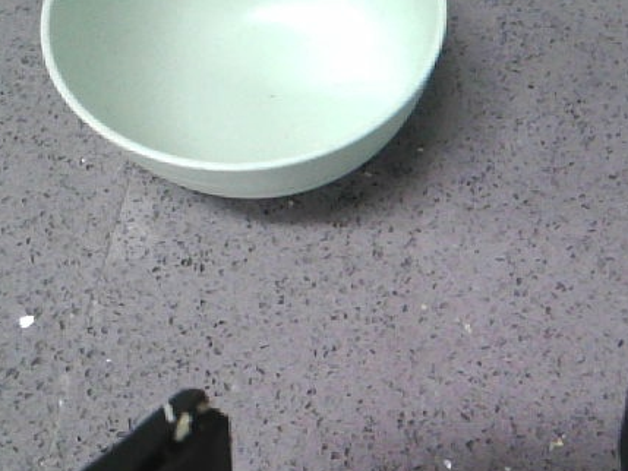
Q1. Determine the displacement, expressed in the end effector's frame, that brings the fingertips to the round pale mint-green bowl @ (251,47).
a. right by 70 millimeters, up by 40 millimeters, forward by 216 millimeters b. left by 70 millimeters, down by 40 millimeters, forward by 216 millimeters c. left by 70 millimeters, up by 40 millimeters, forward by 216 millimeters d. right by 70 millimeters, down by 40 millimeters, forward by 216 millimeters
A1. c. left by 70 millimeters, up by 40 millimeters, forward by 216 millimeters

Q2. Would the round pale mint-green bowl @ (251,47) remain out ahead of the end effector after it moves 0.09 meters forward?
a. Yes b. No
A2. a. Yes

